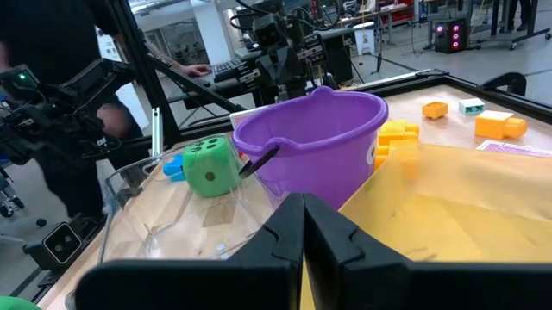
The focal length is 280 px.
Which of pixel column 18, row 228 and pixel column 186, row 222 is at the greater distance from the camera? pixel column 18, row 228
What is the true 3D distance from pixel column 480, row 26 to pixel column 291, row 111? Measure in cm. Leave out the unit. 536.9
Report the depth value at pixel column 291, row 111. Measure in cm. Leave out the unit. 37.8
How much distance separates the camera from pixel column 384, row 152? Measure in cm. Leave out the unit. 42.0
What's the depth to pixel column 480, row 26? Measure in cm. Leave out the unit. 428.6
